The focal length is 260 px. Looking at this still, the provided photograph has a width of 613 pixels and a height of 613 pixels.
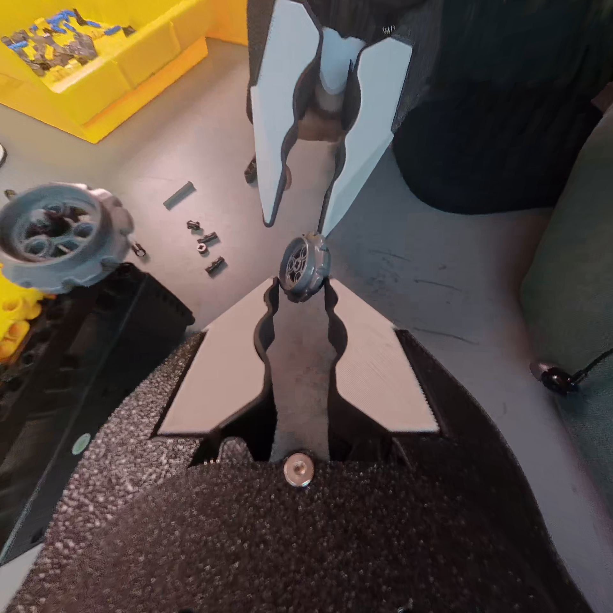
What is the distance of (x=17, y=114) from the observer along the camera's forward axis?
0.932 feet

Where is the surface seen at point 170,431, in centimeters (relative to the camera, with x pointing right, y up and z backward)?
(-3.3, -3.1, -6.3)

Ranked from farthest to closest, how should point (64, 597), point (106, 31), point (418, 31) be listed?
point (106, 31)
point (418, 31)
point (64, 597)

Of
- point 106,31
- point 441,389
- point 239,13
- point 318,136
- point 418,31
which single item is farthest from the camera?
point 106,31

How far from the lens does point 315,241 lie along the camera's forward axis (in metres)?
0.133

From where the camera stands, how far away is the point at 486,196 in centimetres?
19.7

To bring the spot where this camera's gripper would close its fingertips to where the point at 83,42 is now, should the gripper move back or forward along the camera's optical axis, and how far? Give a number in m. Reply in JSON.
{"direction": "forward", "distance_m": 0.158}

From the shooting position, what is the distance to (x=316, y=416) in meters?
0.154

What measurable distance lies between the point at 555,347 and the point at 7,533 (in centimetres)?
24.2

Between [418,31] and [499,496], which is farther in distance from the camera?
[418,31]

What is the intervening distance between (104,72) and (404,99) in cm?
26.5

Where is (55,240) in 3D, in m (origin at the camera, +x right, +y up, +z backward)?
(-0.079, 0.021, -0.081)

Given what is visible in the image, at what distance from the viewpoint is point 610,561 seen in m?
0.123

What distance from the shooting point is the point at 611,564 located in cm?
12.2

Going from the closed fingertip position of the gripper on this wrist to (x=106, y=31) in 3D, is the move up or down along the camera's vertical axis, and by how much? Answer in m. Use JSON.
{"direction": "up", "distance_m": 0.343}

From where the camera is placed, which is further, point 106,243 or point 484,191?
point 484,191

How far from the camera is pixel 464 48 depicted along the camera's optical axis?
0.224 m

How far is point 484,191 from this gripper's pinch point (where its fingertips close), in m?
0.160

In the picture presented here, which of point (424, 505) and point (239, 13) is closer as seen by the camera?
point (424, 505)

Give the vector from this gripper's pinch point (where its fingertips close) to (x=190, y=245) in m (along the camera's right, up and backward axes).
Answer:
(-0.094, 0.035, -0.054)

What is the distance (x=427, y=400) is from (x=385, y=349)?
0.83 inches

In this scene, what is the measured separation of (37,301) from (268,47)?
15.3 cm

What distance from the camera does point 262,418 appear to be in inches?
2.80

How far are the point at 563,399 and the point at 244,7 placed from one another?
0.459 metres

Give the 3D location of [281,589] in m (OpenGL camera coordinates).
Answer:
(-0.004, -0.042, -0.038)

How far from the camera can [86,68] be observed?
0.219 m

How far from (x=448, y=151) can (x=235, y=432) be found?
253 millimetres
